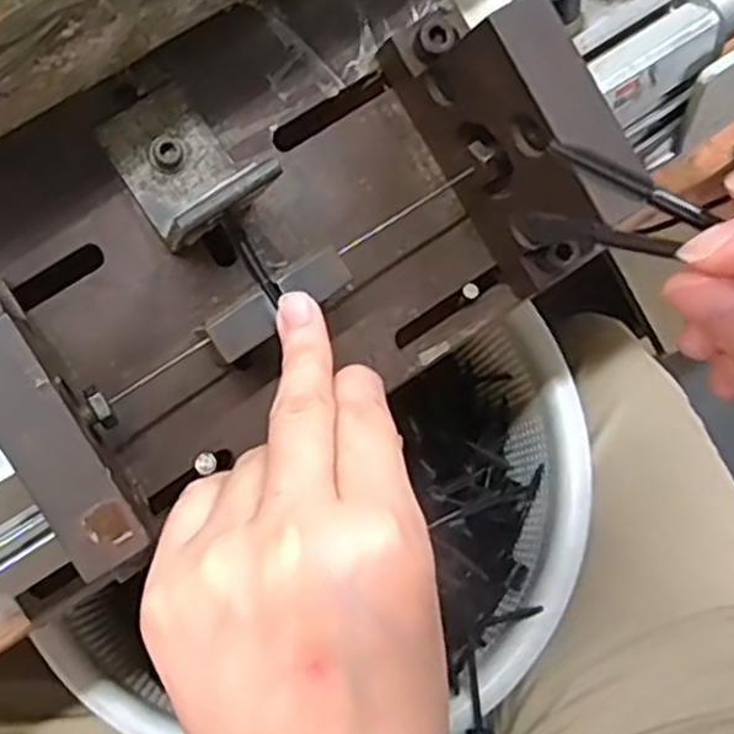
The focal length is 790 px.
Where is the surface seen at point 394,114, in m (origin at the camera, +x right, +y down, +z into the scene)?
(0.008, -0.092, 0.292)

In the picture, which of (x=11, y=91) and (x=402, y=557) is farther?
(x=11, y=91)

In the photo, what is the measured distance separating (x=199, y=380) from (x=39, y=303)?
0.06 meters

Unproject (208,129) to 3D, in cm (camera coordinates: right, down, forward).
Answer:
(-5.6, -8.2, 26.6)

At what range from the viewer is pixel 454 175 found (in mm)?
298

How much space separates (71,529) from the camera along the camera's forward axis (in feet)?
0.63

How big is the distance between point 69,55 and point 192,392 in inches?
5.09

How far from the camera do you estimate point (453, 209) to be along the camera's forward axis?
30.1cm

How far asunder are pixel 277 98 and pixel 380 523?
0.17 meters

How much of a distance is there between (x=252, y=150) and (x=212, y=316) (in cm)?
6.1

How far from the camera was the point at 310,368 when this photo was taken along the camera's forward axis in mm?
228

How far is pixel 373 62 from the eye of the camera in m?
0.29

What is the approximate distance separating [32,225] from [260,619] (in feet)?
0.67

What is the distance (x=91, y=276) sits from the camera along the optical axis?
0.857 ft

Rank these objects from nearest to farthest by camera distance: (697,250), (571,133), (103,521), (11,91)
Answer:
(697,250) < (103,521) < (571,133) < (11,91)

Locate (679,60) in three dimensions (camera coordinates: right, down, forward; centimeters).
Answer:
(9.4, -9.5, 26.1)

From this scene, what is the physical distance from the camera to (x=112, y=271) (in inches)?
10.36

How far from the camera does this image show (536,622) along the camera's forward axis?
475 mm

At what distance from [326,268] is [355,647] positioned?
12.3 centimetres

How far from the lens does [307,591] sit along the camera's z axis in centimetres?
17.1

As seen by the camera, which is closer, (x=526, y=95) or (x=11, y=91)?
(x=526, y=95)

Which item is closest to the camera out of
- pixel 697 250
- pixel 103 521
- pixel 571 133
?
pixel 697 250

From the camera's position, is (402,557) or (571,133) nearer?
(402,557)
